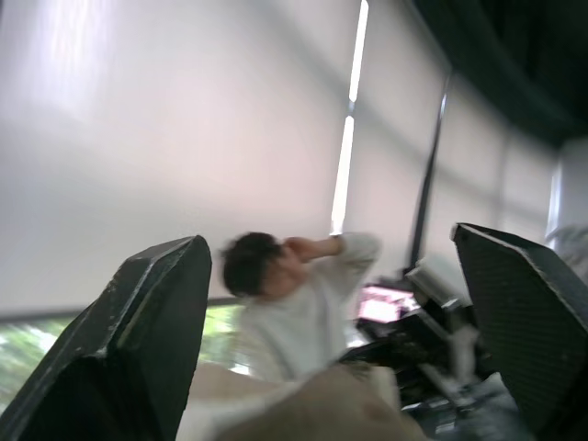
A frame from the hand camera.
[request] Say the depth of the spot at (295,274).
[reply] Around 92.5 cm
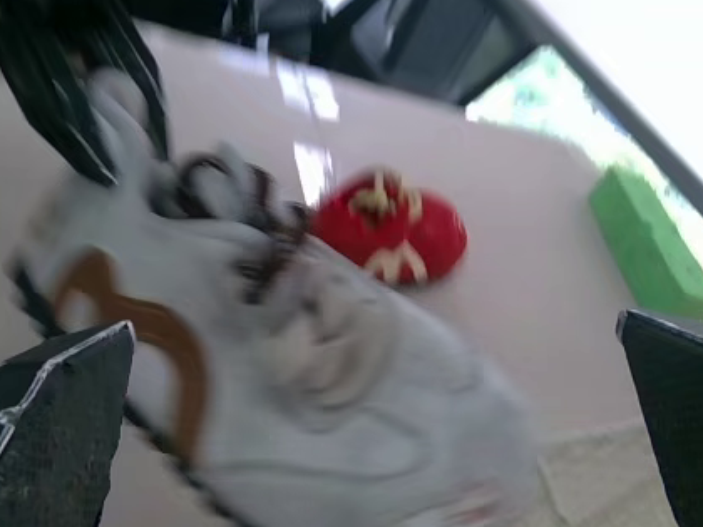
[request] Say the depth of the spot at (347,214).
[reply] Around 42.8 cm
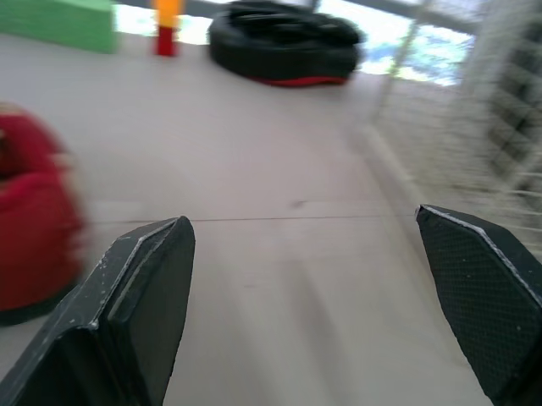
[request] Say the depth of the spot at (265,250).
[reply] Around 21.3 cm
